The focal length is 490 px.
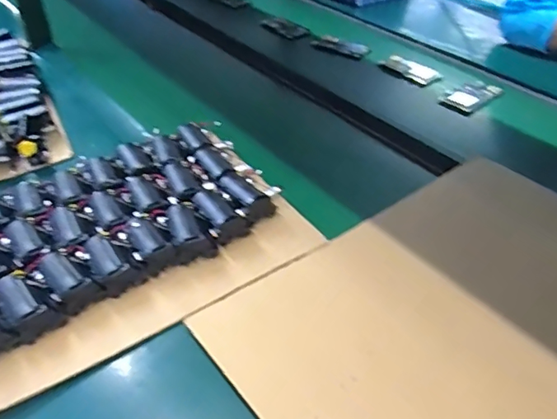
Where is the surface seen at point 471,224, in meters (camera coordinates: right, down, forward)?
(0.241, 0.019, 0.605)

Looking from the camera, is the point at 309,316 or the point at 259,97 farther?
the point at 259,97

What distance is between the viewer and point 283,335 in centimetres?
50.0

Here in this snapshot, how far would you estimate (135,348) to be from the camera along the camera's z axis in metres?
0.493

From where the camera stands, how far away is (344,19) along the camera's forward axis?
1.222m

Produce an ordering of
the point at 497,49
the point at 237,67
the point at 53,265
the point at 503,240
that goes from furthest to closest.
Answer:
the point at 237,67, the point at 497,49, the point at 503,240, the point at 53,265

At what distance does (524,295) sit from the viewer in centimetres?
54.5

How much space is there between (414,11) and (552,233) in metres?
0.927

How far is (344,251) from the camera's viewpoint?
597 mm

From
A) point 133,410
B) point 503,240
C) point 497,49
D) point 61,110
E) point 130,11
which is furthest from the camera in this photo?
point 130,11

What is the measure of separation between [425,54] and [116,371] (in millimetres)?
900

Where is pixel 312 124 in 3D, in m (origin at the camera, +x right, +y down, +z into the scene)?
(0.105, -0.262, 1.491)

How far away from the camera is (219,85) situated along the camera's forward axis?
4.977 ft

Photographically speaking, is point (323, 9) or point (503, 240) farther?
point (323, 9)

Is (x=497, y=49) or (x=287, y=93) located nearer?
(x=497, y=49)

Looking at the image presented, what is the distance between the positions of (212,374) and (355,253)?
230 millimetres

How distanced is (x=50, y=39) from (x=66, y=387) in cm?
81.2

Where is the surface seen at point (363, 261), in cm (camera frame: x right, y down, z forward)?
(10.4, 6.3, 59.3)

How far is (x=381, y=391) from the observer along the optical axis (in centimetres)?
46.6

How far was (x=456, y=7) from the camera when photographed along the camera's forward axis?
129.7 cm

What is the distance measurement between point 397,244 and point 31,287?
0.422 m

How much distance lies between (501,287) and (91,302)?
1.511 feet

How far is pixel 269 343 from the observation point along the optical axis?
0.491 meters
